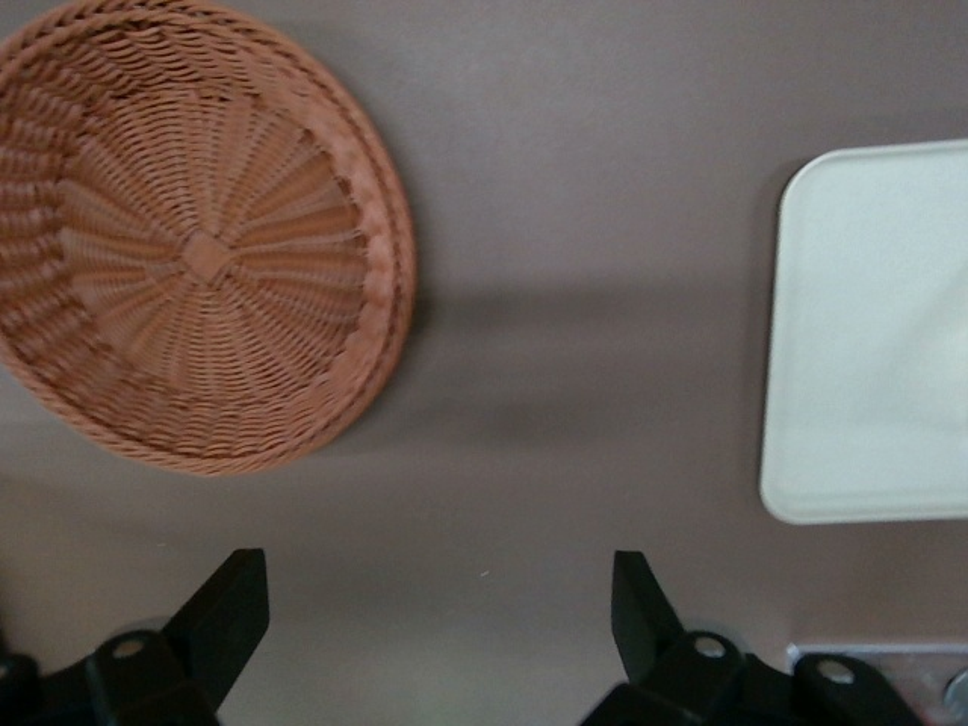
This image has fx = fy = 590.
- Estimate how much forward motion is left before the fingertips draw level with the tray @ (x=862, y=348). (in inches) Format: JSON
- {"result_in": 9.8}
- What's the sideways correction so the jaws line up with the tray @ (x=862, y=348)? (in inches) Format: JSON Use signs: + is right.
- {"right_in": 10.8}
